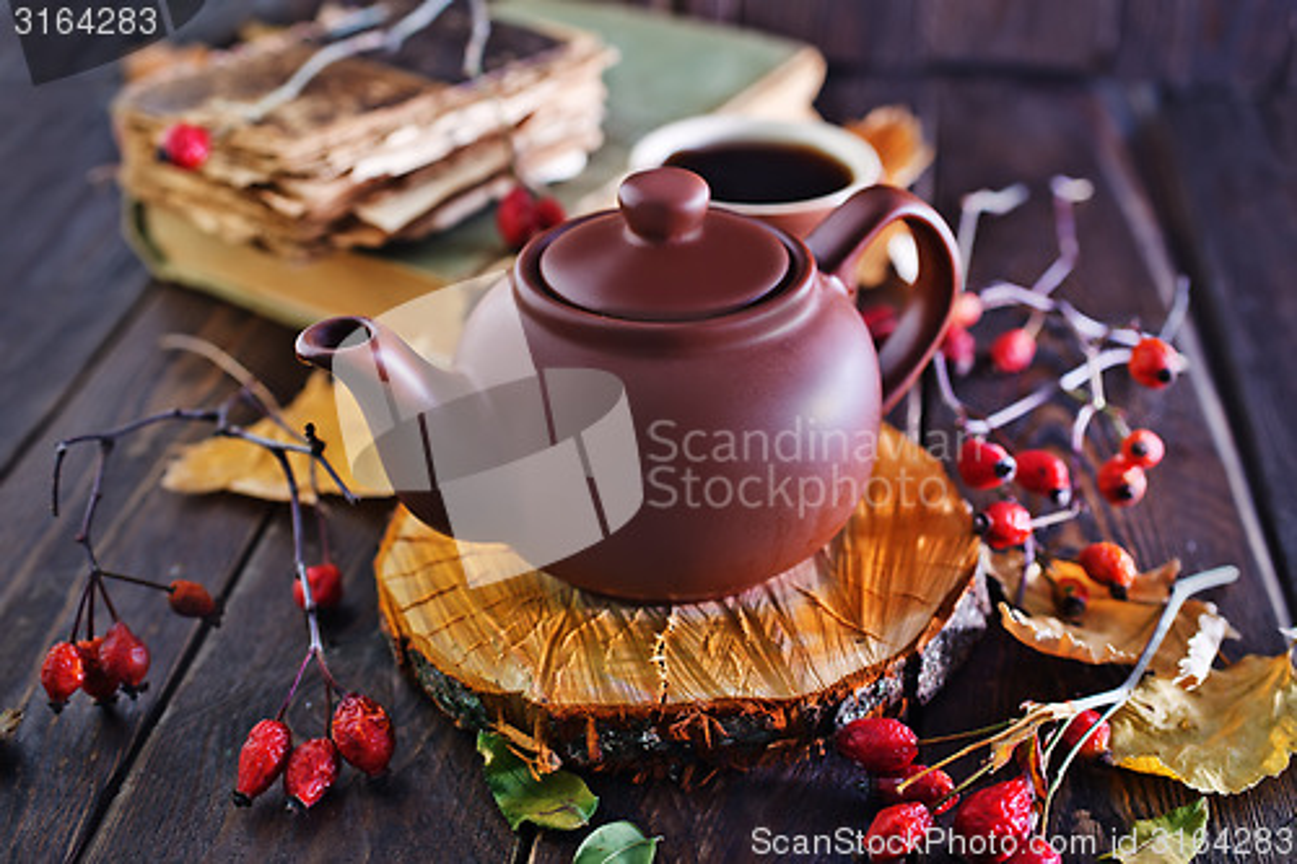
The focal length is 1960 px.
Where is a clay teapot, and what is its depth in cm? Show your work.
Location: (654, 393)
Edges: (380, 455), (945, 325)
Size in the image = sqrt((945 - 380)**2 + (455 - 325)**2) = 580 px
True size ~ 17.5 cm
Depth = focal length * true size / size in the image = 1960 * 17.5 / 580 = 59.1 cm
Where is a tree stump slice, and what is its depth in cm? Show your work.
Location: (701, 647)
Edges: (416, 673), (987, 605)
Size in the image = sqrt((987 - 416)**2 + (673 - 605)**2) = 575 px
True size ~ 18.2 cm
Depth = focal length * true size / size in the image = 1960 * 18.2 / 575 = 62.0 cm
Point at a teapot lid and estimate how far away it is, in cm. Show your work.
Location: (665, 255)
Edges: (540, 258), (787, 252)
Size in the image = sqrt((787 - 540)**2 + (258 - 252)**2) = 247 px
True size ~ 7.4 cm
Depth = focal length * true size / size in the image = 1960 * 7.4 / 247 = 58.7 cm
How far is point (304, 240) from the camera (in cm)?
80.5
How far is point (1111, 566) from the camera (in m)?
0.66
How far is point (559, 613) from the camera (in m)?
0.63
